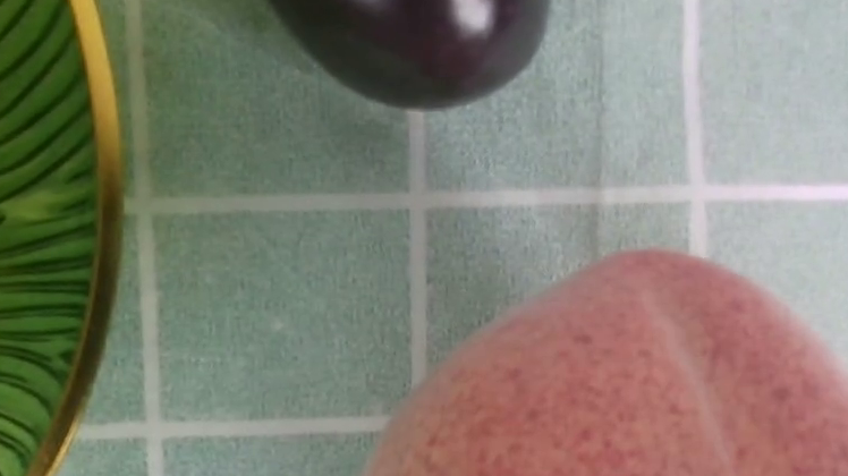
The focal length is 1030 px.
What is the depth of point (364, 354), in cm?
18.6
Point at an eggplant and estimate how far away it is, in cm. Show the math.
Position in the image: (412, 9)
Opposite edges: (281, 20), (545, 20)
Size in pixels = 545 - 281 = 264 px
Actual size ≈ 4.0 cm
Distance from the camera = focal length × actual size / size in pixels = 1030 × 4.0 / 264 = 15.6 cm
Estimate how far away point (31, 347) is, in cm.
16.5
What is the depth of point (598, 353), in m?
0.109
